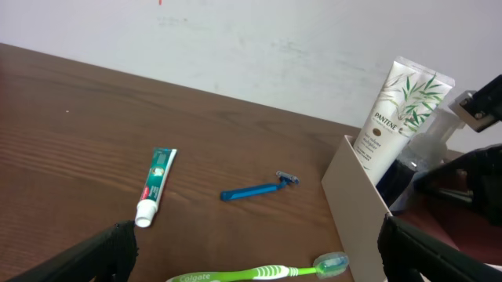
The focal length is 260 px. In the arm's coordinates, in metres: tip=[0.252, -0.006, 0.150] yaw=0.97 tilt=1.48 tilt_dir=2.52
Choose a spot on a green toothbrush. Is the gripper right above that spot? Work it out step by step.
Green toothbrush: at (332, 262)
Where the gripper would land: below the image
Offset right in the image ≈ 0.126 m
Offset up in the image ≈ 0.099 m
Image right, in the arm's axes = (cos(yaw), sin(yaw)) = (cos(0.97), sin(0.97)) = (0.565, 0.825)
Image up, in the arm's axes = (-sin(yaw), cos(yaw)) = (-0.825, 0.565)
Move = offset right × image right + offset up × image up = 0.126 × (0.565, 0.825) + 0.099 × (-0.825, 0.565) = (-0.010, 0.160) m
Target = tip + move = (0.252, -0.006) + (-0.010, 0.160) = (0.242, 0.154) m
Distance to move = √((-0.010)² + 0.160²) = 0.160 m
Lined up (within 0.02 m)? 0.160 ≥ 0.02, so no
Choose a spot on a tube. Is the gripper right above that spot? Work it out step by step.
Tube: at (416, 88)
Where the gripper would land: below the image
Offset right in the image ≈ 0.176 m
Offset up in the image ≈ 0.203 m
Image right, in the arm's axes = (cos(yaw), sin(yaw)) = (cos(0.97), sin(0.97)) = (0.565, 0.825)
Image up, in the arm's axes = (-sin(yaw), cos(yaw)) = (-0.825, 0.565)
Move = offset right × image right + offset up × image up = 0.176 × (0.565, 0.825) + 0.203 × (-0.825, 0.565) = (-0.068, 0.260) m
Target = tip + move = (0.252, -0.006) + (-0.068, 0.260) = (0.184, 0.254) m
Distance to move = √((-0.068)² + 0.260²) = 0.269 m
Lined up (within 0.02 m)? 0.269 ≥ 0.02, so no
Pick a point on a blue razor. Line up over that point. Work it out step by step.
Blue razor: at (230, 195)
Where the gripper would land: below the image
Offset right in the image ≈ 0.013 m
Offset up in the image ≈ 0.181 m
Image right, in the arm's axes = (cos(yaw), sin(yaw)) = (cos(0.97), sin(0.97)) = (0.565, 0.825)
Image up, in the arm's axes = (-sin(yaw), cos(yaw)) = (-0.825, 0.565)
Move = offset right × image right + offset up × image up = 0.013 × (0.565, 0.825) + 0.181 × (-0.825, 0.565) = (-0.142, 0.113) m
Target = tip + move = (0.252, -0.006) + (-0.142, 0.113) = (0.110, 0.107) m
Distance to move = √((-0.142)² + 0.113²) = 0.181 m
Lined up to begin with (within 0.02 m)? 0.181 ≥ 0.02, so no
